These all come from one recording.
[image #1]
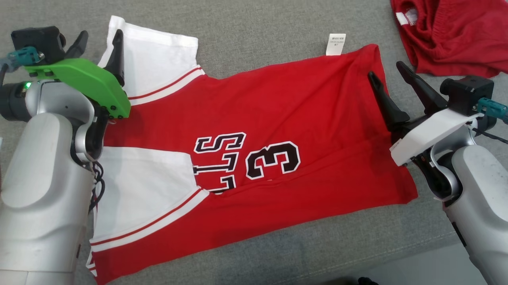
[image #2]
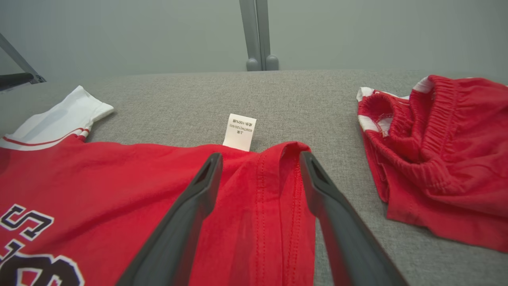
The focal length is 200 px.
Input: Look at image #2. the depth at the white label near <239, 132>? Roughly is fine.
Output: 0.17 metres
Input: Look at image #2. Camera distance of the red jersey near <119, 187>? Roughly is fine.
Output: 0.17 metres
